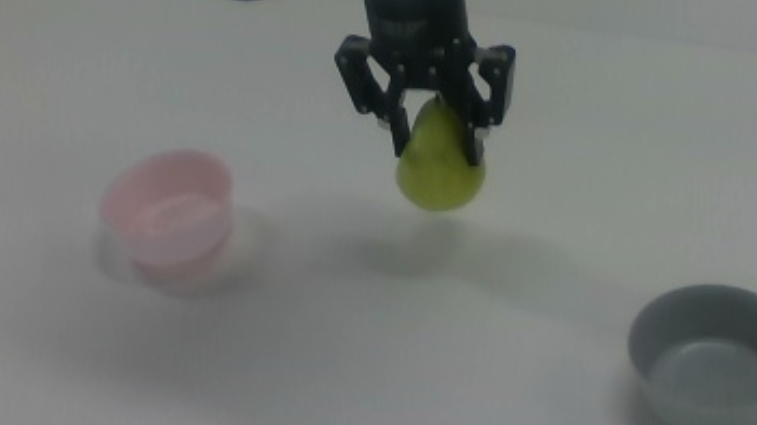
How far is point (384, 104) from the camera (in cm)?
102.5
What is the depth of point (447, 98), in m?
0.994
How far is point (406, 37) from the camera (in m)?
0.946
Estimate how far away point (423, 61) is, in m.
0.987
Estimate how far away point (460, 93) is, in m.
0.994
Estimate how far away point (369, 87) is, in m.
1.046
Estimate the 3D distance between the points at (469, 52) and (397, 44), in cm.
5.8
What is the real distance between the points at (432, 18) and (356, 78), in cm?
10.7
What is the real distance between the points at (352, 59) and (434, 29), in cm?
9.4
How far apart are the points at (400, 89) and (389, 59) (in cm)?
2.5
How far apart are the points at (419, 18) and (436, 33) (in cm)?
1.9
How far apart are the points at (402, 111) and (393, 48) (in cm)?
10.3
